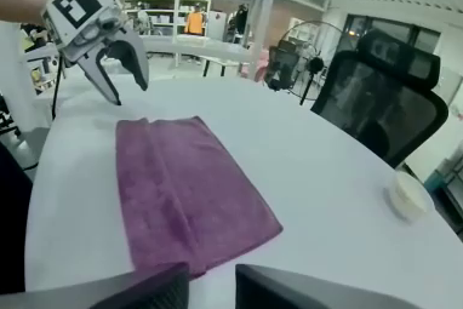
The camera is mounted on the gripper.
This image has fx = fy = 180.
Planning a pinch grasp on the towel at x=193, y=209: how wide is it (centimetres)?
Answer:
17.7 cm
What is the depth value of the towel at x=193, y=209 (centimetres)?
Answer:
21.5 cm
